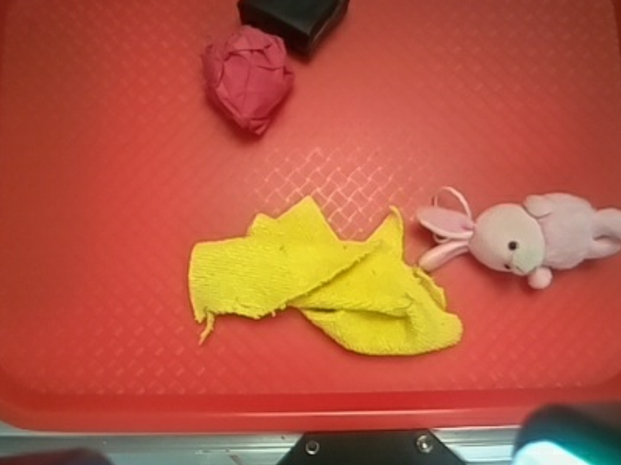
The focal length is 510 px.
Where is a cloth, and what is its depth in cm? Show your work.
Location: (323, 288)
Endpoints: (189, 264), (436, 284)
Size in the image = √((436 − 189)² + (284 − 264)²) = 248 px
Real size ≈ 13.7 cm
Depth = focal length × real size / size in the image = 510 × 13.7 / 248 = 28.2 cm
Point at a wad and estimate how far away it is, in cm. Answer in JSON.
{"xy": [249, 73], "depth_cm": 27.1}
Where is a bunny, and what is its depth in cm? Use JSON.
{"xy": [530, 232], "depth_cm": 26.5}
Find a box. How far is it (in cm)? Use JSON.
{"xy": [295, 2], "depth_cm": 27.1}
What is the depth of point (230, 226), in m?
0.289
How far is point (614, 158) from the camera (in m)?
0.297
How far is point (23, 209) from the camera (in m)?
0.288
